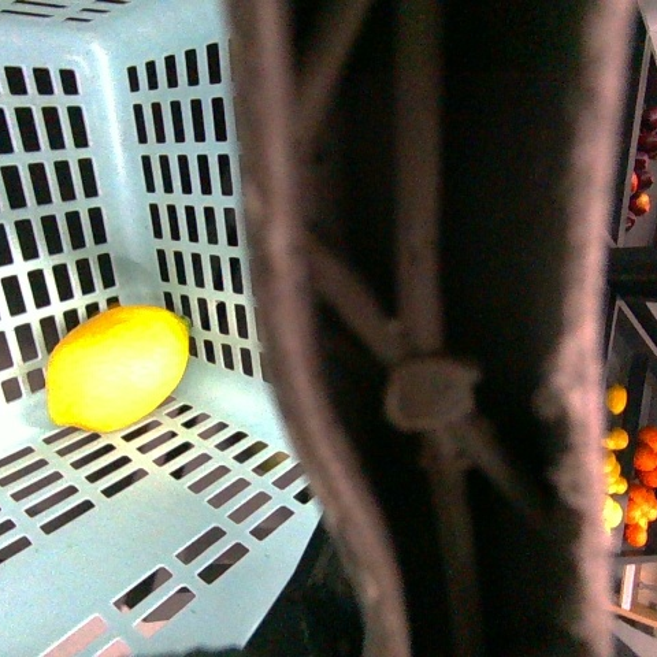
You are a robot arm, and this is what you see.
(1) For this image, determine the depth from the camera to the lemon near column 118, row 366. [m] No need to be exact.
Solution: 0.29 meters.
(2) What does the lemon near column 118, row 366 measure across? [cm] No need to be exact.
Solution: 7 centimeters, roughly.
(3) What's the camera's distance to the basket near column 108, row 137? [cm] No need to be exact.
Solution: Roughly 29 centimeters.
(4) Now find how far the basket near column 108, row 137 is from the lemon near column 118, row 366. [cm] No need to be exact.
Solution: I'd say 12 centimeters.
